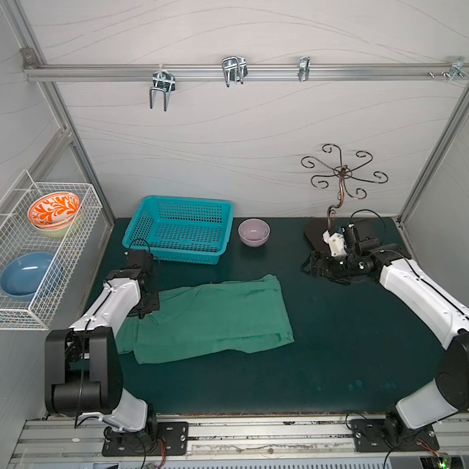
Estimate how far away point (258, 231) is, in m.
1.145
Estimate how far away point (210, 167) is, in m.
1.084
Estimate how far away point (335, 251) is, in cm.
78.5
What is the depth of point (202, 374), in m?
0.872
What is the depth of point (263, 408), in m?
0.794
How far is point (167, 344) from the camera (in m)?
0.867
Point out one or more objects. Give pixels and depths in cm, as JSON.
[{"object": "small pink bowl", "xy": [253, 232], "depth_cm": 114.5}]
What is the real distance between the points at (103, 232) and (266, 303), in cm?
71.9
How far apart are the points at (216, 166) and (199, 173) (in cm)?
6.7
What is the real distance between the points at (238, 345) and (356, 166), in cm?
64.2
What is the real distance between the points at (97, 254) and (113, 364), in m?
0.809
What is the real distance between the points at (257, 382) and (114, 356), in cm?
49.0
